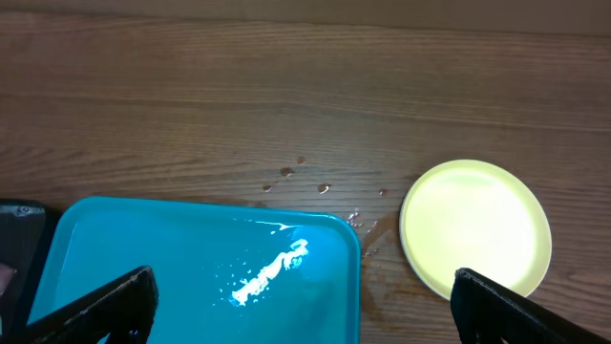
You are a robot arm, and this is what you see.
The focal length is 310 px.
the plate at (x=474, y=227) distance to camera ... 41.1 centimeters
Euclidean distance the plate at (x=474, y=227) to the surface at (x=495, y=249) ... 3.7 centimeters
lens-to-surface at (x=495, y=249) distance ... 40.3 centimeters
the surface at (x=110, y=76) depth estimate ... 50.4 centimeters
